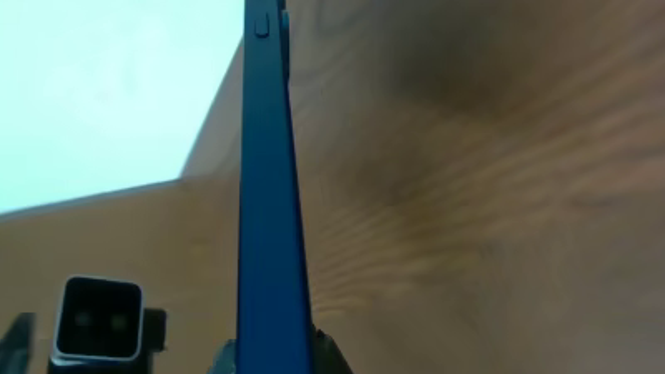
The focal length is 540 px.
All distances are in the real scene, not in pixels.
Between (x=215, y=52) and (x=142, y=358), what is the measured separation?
48.8 cm

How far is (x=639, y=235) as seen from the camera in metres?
0.301

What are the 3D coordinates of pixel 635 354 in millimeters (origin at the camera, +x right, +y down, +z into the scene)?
(162, 91, 315)

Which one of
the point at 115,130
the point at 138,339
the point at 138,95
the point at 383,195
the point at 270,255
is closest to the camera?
the point at 270,255

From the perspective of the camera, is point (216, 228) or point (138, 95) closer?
point (138, 95)

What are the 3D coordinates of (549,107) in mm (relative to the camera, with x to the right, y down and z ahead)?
(123, -46, 329)

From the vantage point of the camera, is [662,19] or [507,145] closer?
[662,19]

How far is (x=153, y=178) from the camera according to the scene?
3.283 ft

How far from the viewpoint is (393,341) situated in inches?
20.05

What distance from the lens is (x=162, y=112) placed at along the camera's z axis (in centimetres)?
77.4

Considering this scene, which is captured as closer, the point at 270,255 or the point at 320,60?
the point at 270,255

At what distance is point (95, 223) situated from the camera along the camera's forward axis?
93.7 centimetres

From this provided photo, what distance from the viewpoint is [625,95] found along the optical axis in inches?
11.50

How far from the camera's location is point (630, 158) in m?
0.296

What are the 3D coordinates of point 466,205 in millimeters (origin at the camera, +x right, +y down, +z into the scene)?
(93, 13, 400)

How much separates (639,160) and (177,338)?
2.656 ft

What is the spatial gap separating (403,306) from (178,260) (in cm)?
60.9

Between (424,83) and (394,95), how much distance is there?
0.035 metres

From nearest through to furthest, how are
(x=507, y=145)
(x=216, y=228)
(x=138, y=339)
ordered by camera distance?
(x=138, y=339), (x=507, y=145), (x=216, y=228)

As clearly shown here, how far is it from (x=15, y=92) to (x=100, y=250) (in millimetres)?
381

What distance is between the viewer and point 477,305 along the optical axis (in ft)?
1.343

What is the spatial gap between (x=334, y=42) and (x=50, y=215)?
67.1cm

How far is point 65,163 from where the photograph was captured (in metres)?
0.823
